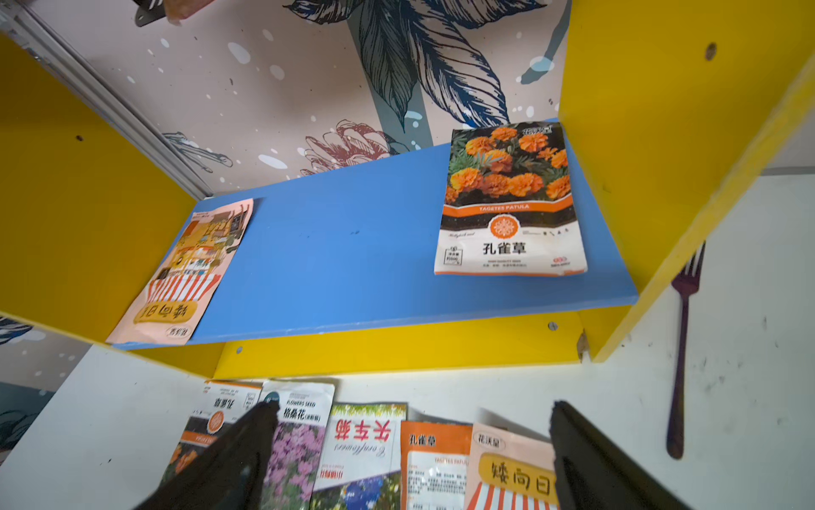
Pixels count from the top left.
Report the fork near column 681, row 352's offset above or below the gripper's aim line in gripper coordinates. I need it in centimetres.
For the arm to point straight at the fork near column 681, row 352, its up/down shift in the tool frame is 12.1 cm down.
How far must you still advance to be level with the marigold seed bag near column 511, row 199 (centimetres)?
18.7 cm.
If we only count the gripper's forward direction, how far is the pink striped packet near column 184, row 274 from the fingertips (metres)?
I'd say 0.213 m.
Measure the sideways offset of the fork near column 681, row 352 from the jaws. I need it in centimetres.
Probably 26.7 cm to the right.
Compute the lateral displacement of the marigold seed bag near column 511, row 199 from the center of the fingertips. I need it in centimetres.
8.9 cm to the right, roughly.
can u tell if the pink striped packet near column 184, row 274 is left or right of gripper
Hmm, left.
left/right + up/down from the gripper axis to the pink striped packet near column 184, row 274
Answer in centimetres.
Go 25.5 cm to the left and 7.7 cm down.
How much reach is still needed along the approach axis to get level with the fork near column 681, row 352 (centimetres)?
Roughly 15.1 cm.
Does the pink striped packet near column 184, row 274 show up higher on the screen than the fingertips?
Yes.
